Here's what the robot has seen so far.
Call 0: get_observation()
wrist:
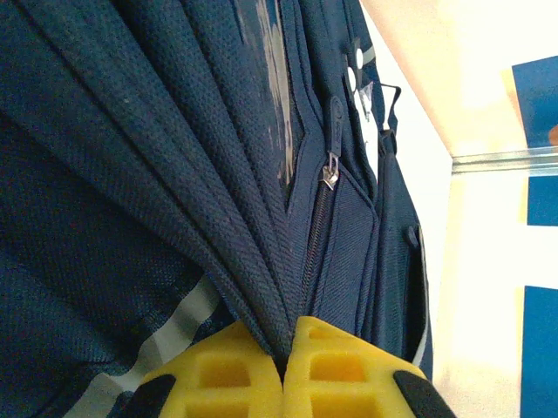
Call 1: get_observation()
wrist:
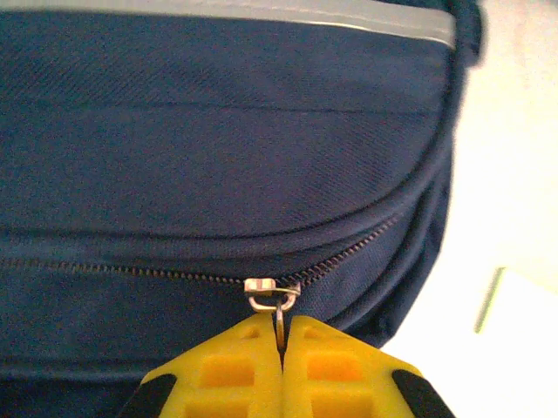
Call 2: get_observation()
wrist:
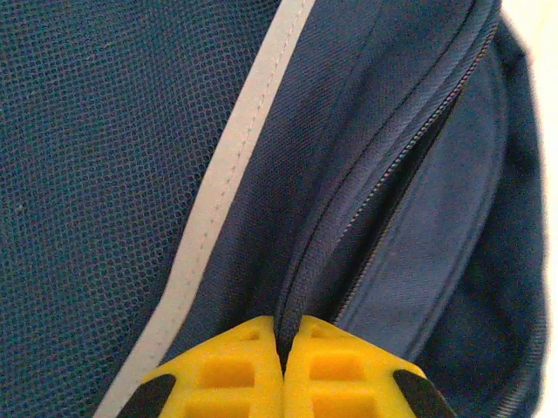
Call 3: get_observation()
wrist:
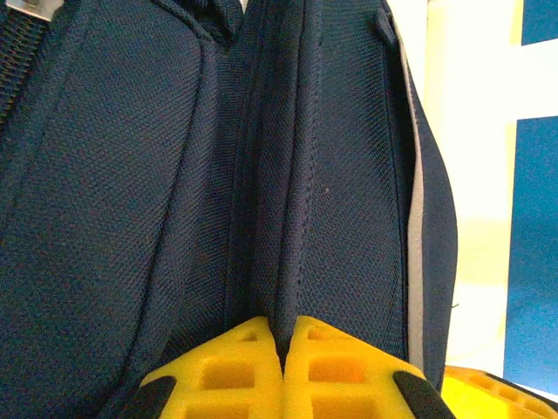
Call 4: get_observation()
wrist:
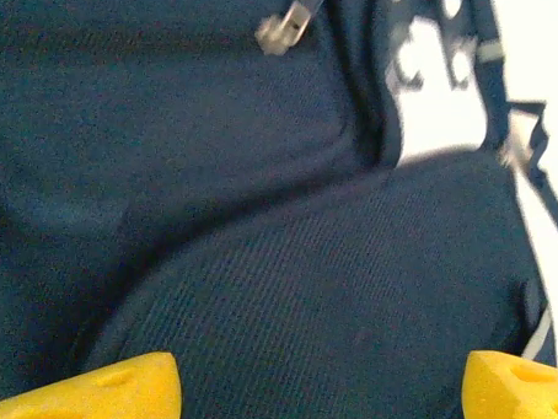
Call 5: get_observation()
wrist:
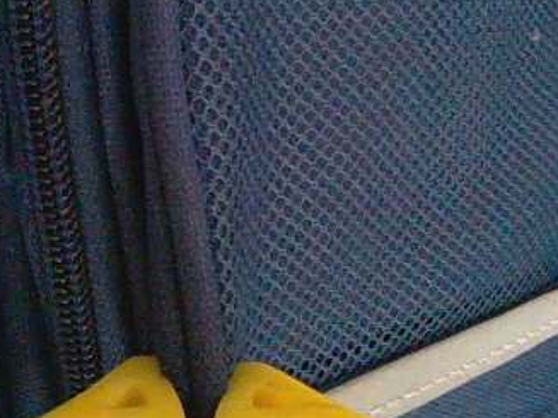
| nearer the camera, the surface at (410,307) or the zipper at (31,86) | the zipper at (31,86) |
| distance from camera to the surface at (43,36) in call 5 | 8.5 cm |
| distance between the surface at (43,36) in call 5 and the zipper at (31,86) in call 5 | 0.7 cm |
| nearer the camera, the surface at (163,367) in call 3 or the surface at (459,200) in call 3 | the surface at (163,367) in call 3 |
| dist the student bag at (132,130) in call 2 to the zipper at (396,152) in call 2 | 7.9 cm |
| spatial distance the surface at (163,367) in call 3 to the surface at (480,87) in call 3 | 64.5 cm |
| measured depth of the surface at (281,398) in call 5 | 8.3 cm |
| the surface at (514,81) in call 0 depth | 47.8 cm |
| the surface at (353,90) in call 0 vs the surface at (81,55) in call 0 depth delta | 21.6 cm |
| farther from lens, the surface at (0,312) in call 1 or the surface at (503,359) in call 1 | the surface at (503,359) in call 1 |
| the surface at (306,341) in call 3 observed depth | 7.6 cm |
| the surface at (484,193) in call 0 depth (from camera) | 68.9 cm |
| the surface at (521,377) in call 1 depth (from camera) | 24.6 cm |
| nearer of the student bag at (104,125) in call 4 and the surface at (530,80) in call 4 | the student bag at (104,125) in call 4 |
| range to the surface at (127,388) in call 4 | 7.8 cm |
